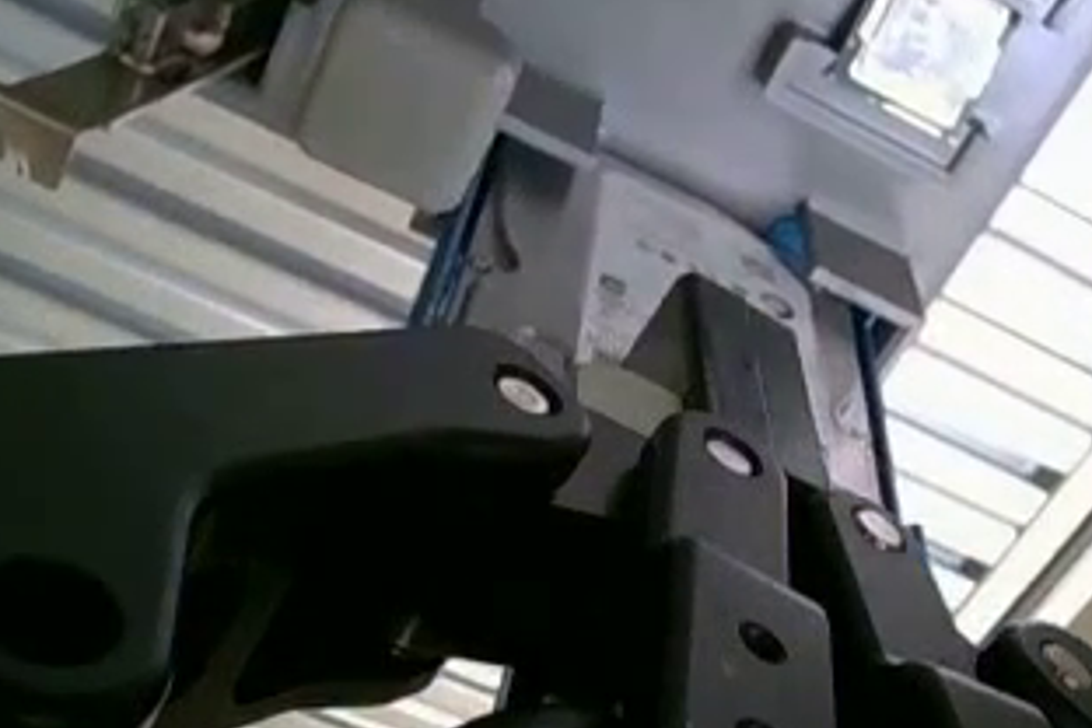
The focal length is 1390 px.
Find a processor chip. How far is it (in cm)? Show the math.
Pixel: (929, 36)
Endpoints: (867, 14), (993, 81)
Span in pixels = √((993 − 867)² + (81 − 14)²) = 143 px
Actual span ≈ 3.6 cm
Distance = focal length × actual span ÷ span in pixels = 1390 × 3.6 ÷ 143 = 35.0 cm
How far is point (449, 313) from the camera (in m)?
0.26
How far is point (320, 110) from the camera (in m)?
0.21
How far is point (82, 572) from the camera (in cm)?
7.2
